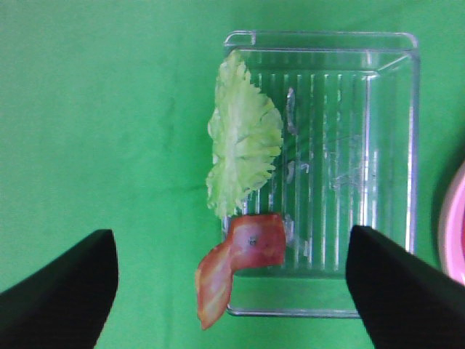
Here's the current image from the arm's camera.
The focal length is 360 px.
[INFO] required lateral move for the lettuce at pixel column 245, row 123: right
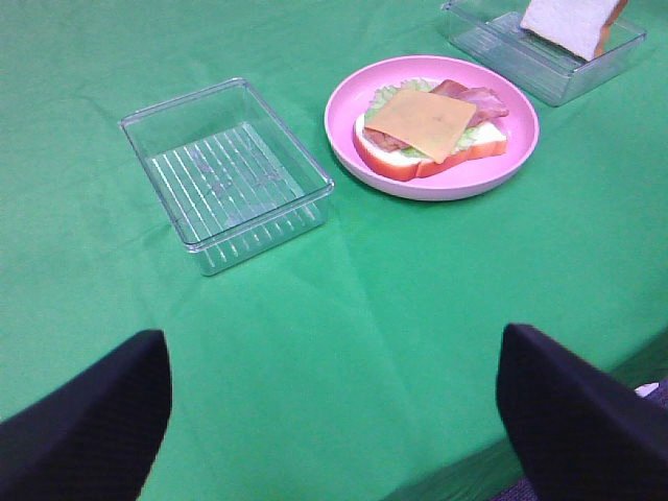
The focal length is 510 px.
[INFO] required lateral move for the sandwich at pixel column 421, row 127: right
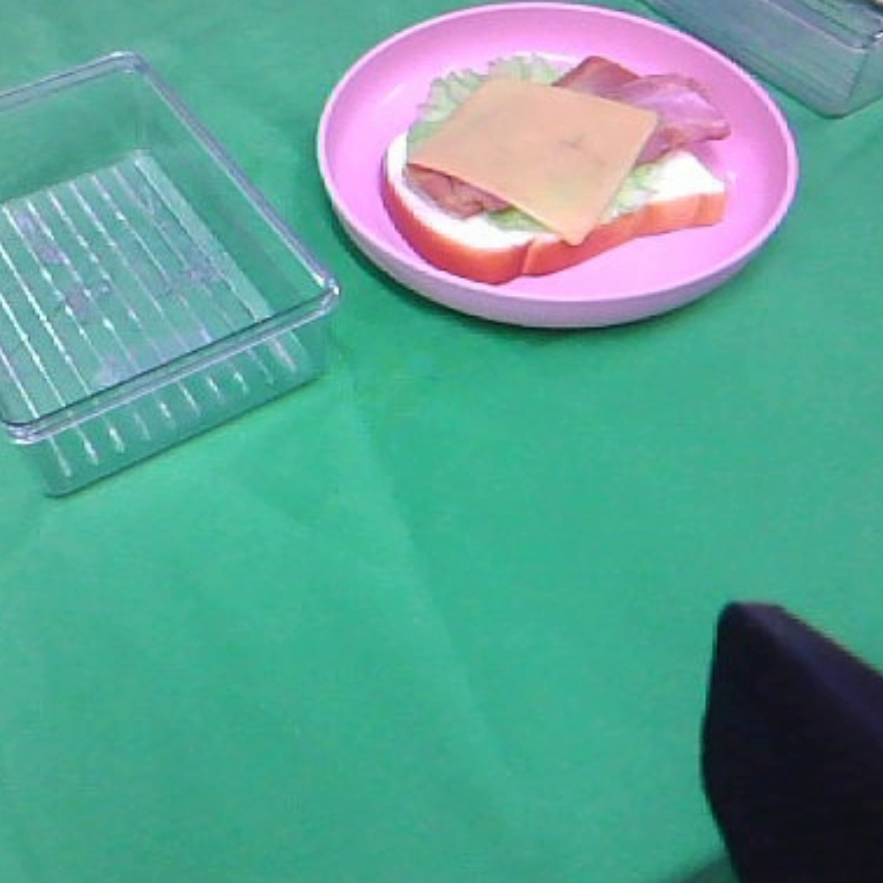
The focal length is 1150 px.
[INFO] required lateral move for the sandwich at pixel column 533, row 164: right
